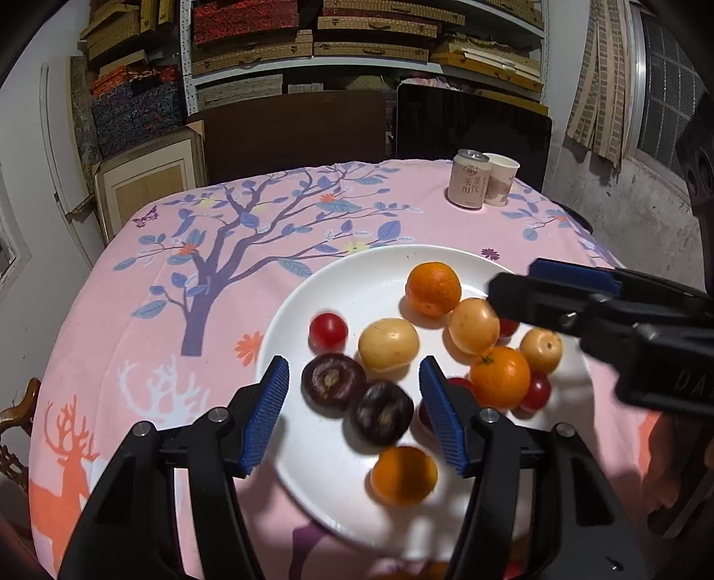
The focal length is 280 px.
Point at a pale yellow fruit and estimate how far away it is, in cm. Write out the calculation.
Location: (388, 345)
Opposite edges: (361, 360), (416, 331)
Span in pixels = sqrt((416 - 361)^2 + (360 - 331)^2) = 62 px
Actual span: about 4.2 cm
Depth = focal length * actual span / span in pixels = 280 * 4.2 / 62 = 19.0 cm
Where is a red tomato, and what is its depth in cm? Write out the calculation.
Location: (328, 331)
Opposite edges: (308, 333), (348, 333)
Span in pixels = 348 - 308 = 40 px
Actual span: about 2.9 cm
Depth = focal length * actual span / span in pixels = 280 * 2.9 / 40 = 20.3 cm
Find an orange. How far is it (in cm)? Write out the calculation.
Location: (433, 288)
Opposite edges: (412, 309), (452, 269)
Span in pixels = sqrt((452 - 412)^2 + (309 - 269)^2) = 57 px
Actual span: about 4.6 cm
Depth = focal length * actual span / span in pixels = 280 * 4.6 / 57 = 22.6 cm
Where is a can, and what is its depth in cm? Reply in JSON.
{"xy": [467, 186], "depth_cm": 38.7}
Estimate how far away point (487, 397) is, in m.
0.152
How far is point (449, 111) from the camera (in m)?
1.003
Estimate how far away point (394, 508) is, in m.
0.123
